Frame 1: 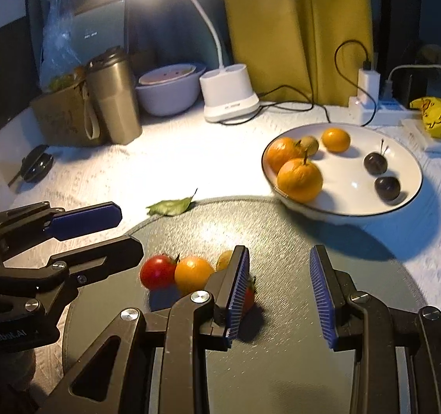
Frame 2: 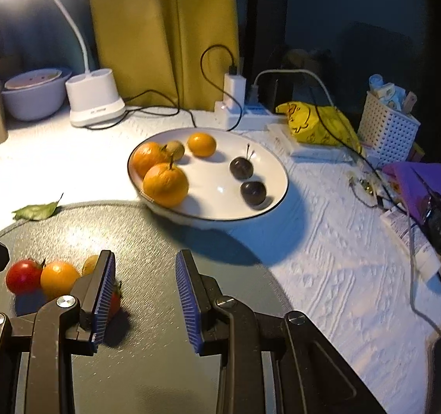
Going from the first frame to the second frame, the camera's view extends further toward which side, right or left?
right
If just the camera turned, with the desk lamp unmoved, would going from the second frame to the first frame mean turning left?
yes
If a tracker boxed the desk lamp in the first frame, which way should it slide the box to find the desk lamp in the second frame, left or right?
left
